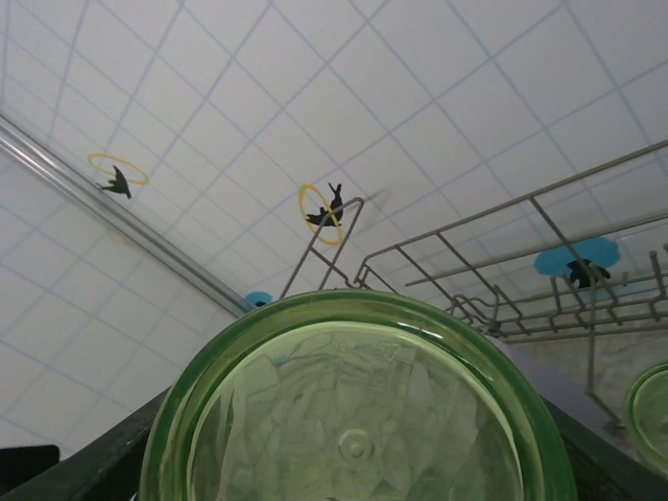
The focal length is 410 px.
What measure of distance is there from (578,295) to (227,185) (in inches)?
18.52

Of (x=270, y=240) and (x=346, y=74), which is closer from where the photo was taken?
(x=346, y=74)

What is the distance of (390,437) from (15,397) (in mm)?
694

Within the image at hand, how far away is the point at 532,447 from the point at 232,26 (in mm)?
449

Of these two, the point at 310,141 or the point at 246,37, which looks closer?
the point at 246,37

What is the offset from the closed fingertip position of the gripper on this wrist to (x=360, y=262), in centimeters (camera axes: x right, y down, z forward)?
(3.1, -1.8, 50.9)

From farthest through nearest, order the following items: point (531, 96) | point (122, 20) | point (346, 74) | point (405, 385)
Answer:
point (122, 20) > point (346, 74) > point (531, 96) > point (405, 385)

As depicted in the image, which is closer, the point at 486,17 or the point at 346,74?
the point at 486,17

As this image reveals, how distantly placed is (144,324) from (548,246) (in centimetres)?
63.3

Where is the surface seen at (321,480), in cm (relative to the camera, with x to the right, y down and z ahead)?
(-0.3, 3.9, 6.9)

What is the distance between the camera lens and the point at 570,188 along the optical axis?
40.6 centimetres

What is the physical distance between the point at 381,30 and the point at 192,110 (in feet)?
0.851

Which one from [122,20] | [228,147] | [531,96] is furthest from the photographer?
[228,147]

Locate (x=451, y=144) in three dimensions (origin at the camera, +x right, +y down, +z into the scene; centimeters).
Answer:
(11.6, -10.9, 41.7)

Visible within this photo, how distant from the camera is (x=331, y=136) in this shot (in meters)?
0.461

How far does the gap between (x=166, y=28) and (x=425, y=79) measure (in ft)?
0.921

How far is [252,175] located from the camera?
55.0 centimetres

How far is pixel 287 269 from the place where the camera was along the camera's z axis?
0.682 metres

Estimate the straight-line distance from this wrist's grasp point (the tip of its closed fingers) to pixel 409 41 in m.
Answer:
0.349

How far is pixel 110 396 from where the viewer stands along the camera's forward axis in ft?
2.080

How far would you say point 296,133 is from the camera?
47.4 cm

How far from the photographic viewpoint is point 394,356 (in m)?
0.074

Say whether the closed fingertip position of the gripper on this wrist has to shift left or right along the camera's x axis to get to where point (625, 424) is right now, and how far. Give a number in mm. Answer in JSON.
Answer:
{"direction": "right", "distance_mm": 158}

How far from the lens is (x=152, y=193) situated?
65.2 centimetres

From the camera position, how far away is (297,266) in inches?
23.84

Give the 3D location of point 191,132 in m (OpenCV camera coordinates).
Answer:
(-0.190, -0.154, 0.527)

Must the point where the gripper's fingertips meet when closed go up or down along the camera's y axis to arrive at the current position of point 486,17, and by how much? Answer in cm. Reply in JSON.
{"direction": "up", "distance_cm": 22.3}
